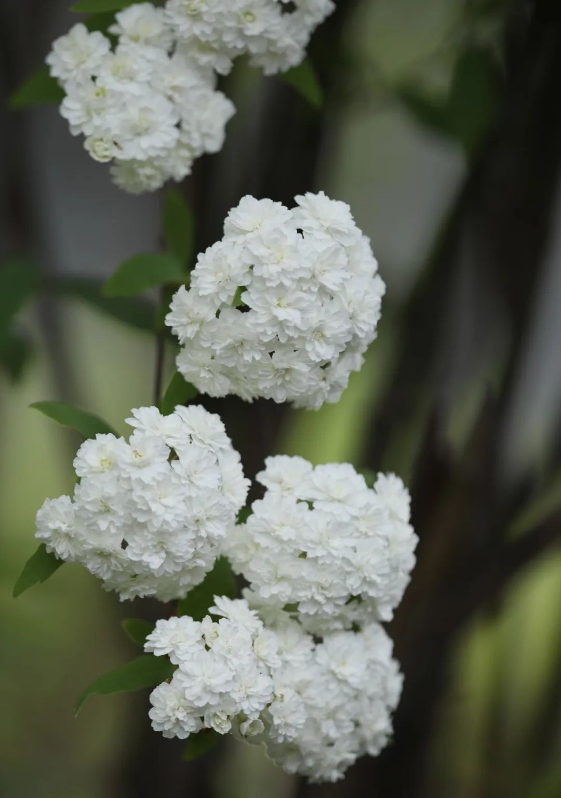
How much jaw opening does the round flower ball near (279, 304) require? A rough figure will do.
~5cm
The white flower cluster near (277, 687) — how long is it? A rough figure will do.
~5cm
What's the range from the camera to the round flower ball near (279, 304)? A rough figure will do.
~26cm
